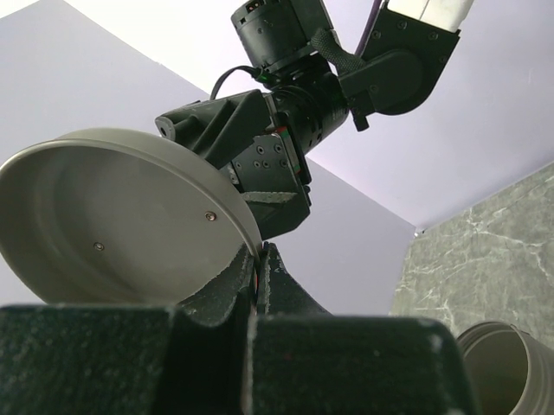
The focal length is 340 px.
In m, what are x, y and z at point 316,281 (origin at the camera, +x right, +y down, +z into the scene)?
(0.097, 0.172, 0.815)

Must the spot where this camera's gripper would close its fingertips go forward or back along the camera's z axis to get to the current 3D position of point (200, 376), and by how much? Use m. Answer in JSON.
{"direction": "back", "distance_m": 0.101}

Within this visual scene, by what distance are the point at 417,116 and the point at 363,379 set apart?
78.2 cm

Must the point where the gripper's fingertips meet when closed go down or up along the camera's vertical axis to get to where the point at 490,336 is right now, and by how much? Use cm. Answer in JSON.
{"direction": "down", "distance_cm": 11.2}

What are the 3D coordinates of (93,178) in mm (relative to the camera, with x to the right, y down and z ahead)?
(-78, -13, 144)

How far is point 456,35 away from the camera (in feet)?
0.737

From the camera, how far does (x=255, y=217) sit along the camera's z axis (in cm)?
19.6

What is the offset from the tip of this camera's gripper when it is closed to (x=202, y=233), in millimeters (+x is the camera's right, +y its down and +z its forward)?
(-27, -7, 6)

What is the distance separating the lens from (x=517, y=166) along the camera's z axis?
0.701 meters

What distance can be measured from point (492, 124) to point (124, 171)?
73.0cm

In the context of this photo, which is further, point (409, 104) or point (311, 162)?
point (311, 162)

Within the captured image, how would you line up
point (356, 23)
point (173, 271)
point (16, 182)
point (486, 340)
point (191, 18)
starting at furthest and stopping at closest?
point (191, 18) → point (356, 23) → point (486, 340) → point (173, 271) → point (16, 182)

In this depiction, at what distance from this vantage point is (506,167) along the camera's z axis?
0.714 metres

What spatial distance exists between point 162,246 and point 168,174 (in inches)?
1.76

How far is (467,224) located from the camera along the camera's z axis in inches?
29.30

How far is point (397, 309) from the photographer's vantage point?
0.805 m

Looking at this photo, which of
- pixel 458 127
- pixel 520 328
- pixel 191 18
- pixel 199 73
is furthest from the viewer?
pixel 199 73

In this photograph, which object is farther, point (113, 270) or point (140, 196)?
point (113, 270)

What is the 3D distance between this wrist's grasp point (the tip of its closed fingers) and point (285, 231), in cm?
6.2

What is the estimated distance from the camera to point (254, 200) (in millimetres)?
217

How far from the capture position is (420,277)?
794 mm

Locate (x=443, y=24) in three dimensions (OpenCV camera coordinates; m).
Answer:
(0.112, -0.124, 0.223)

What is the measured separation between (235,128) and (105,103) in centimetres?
78.7

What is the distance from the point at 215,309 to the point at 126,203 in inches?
3.80

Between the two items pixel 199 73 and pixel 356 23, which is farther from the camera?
pixel 199 73

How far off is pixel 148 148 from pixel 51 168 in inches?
2.12

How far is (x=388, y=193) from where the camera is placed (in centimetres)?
92.8
